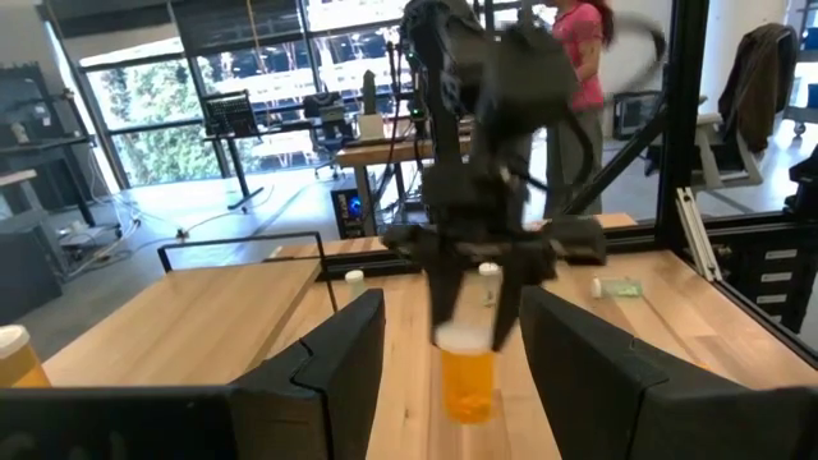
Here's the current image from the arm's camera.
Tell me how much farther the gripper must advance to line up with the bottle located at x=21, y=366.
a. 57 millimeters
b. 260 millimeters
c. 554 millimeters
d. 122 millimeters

d

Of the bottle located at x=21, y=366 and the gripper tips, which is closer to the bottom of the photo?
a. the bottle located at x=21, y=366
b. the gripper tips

a

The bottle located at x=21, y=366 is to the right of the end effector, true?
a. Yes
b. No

b

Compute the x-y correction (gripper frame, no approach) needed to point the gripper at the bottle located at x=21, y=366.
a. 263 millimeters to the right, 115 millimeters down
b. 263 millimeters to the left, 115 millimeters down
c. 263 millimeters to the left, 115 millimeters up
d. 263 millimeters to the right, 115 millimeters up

b

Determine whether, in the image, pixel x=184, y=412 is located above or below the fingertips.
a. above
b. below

b

